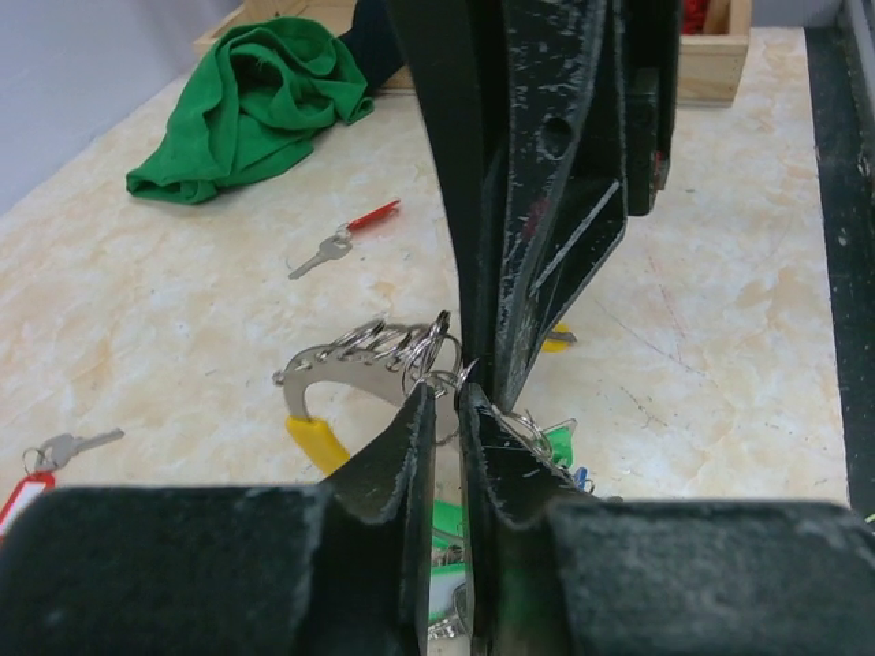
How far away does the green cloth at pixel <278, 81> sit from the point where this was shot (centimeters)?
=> 46.1 cm.
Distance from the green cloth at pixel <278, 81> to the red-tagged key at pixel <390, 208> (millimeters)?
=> 161 mm.
